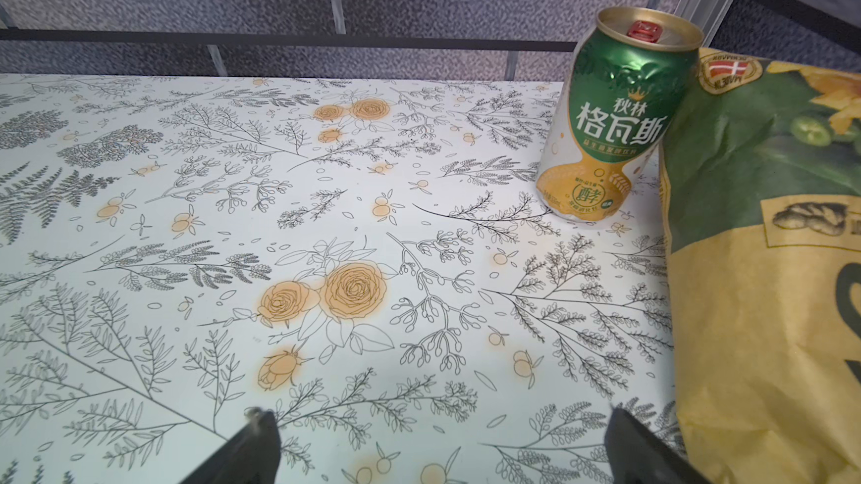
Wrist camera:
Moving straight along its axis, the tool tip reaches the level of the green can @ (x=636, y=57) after 13.1 centimeters.
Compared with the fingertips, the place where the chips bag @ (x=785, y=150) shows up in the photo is higher.
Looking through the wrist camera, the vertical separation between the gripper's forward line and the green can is 8.9 centimeters up.
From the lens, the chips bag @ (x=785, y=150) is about 15.3 centimeters away.
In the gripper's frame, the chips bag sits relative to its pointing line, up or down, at 5.3 centimeters up.
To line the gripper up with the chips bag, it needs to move 15.9 centimeters to the right.
